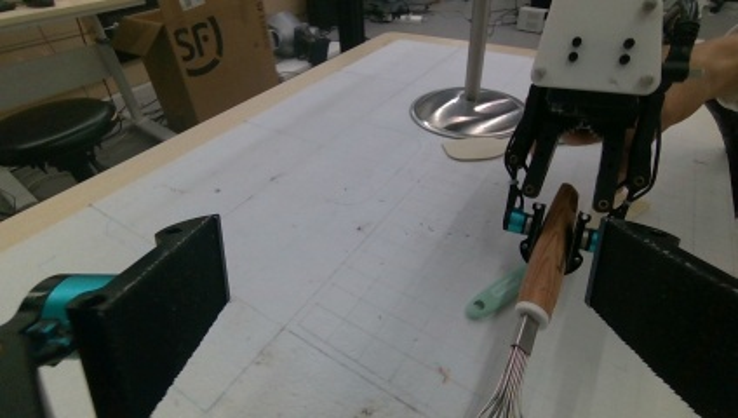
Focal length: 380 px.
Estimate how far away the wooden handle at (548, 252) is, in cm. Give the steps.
True size ~ 1.9 cm
Edges: (534, 249), (566, 258)
Apparent size = sqrt((566 - 534)**2 + (258 - 249)**2) = 33 px
Distance = focal length * true size / apparent size = 380 * 1.9 / 33 = 21.9 cm
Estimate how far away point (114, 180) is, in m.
0.412
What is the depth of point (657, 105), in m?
0.216
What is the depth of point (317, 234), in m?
0.316
